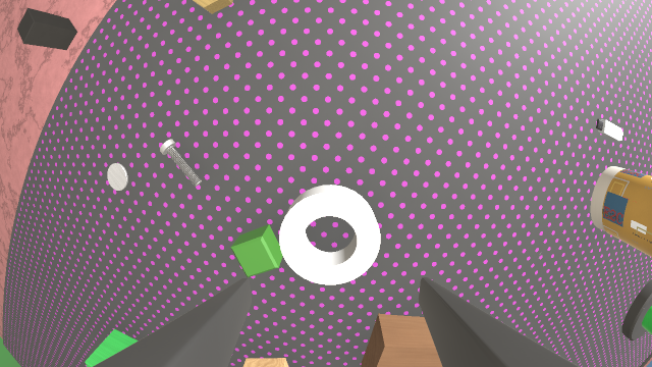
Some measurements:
[request] The bolt @ (179, 161) — depth, in cm?
[reply] 17.3 centimetres or so.
[request] How much is the distance from the plug @ (609, 129) to the coin @ (117, 176), in cm?
[reply] My estimate is 38.9 centimetres.
[request] closest to cam between the plug @ (609, 129) and the spot at pixel (41, 119)?
[reply] The plug @ (609, 129) is the nearer one.
[request] nearer the camera? the spot at pixel (55, 230) or the spot at pixel (85, 97)
[reply] The spot at pixel (85, 97) is nearer.
